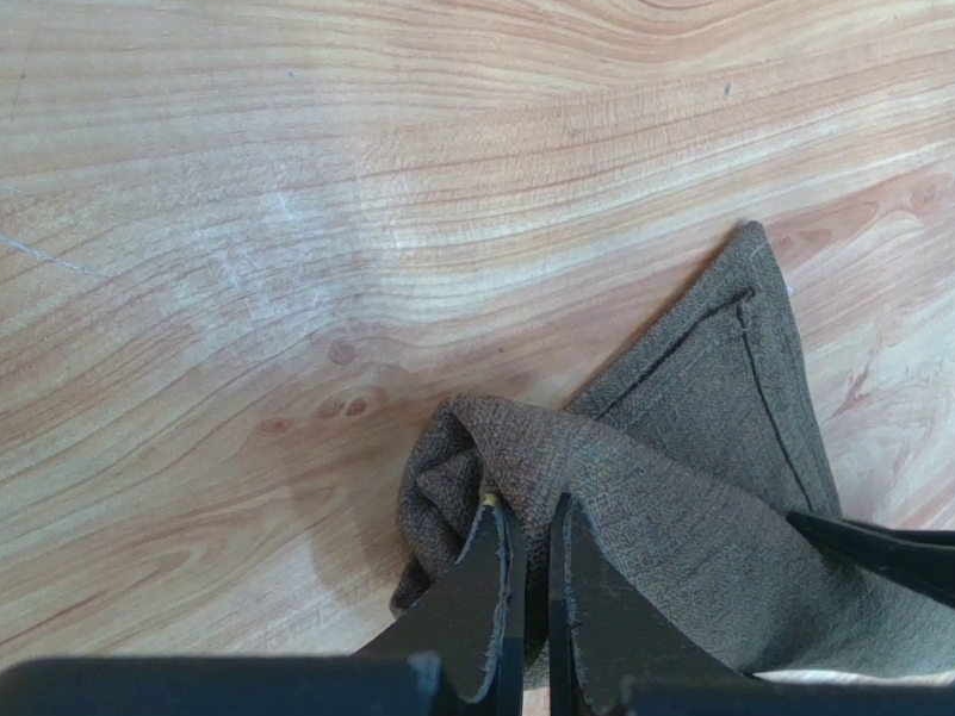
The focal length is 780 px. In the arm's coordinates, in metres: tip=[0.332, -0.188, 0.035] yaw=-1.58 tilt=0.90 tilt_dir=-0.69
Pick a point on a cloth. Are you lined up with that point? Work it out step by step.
Cloth: at (700, 512)
Where the gripper would land if it went straight down: (459, 480)
Offset right in the picture: about 0.052 m
Offset up in the picture: about -0.012 m
Picture right, in the arm's axes = (cos(yaw), sin(yaw)) = (cos(-1.58), sin(-1.58)) = (-0.009, -1.000)
Picture up, in the arm's axes = (-sin(yaw), cos(yaw)) = (1.000, -0.009)
Move = offset right * picture right + offset up * picture up = 0.052 * (-0.009, -1.000) + (-0.012) * (1.000, -0.009) = (-0.012, -0.052) m
New position = tip + move = (0.332, -0.188) + (-0.012, -0.052) = (0.320, -0.240) m
Length of the move = sqrt((-0.012)^2 + (-0.052)^2) = 0.053 m
Lined up (within 0.02 m)? 0.053 >= 0.02, so no
